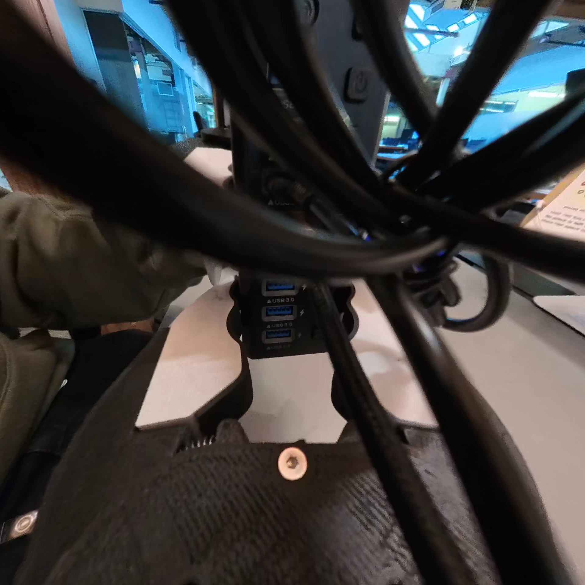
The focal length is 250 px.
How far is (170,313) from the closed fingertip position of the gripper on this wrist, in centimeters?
25.5

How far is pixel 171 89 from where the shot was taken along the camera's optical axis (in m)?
4.811

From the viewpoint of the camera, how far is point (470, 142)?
494.3 centimetres

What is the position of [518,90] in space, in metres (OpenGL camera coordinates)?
(4.338, 3.865, -4.706)

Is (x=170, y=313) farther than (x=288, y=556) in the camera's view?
Yes

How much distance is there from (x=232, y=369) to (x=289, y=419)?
0.174 meters

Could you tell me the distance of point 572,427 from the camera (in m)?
0.226

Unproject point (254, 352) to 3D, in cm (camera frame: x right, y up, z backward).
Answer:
(-1.9, -3.0, -12.2)

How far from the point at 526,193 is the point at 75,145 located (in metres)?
0.072

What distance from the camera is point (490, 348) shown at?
311 mm

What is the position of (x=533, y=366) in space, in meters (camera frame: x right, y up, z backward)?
(0.281, -0.087, -0.287)

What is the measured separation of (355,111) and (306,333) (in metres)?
0.091

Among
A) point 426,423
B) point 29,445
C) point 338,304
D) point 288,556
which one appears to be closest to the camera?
point 288,556

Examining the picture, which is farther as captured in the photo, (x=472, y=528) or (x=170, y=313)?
(x=170, y=313)

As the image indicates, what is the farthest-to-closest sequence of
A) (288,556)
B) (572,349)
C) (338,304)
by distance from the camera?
(572,349) → (338,304) → (288,556)

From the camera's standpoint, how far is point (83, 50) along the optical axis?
346.7 cm

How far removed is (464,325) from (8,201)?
0.386m

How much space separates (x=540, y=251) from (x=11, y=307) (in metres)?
0.384

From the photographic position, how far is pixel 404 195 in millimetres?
56

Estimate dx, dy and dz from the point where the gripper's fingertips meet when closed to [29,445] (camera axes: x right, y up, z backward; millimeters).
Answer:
(-223, -137, -63)

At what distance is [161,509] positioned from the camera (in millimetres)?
44

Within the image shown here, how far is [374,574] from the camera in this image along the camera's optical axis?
0.038 meters

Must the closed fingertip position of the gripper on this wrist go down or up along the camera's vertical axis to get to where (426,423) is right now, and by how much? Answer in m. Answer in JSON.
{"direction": "down", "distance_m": 0.041}

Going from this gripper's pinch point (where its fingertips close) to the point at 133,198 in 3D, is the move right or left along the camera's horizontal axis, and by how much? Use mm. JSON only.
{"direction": "left", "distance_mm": 22}

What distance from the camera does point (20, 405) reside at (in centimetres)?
19.4

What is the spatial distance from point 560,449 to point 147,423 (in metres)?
0.319

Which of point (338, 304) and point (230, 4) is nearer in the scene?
point (230, 4)
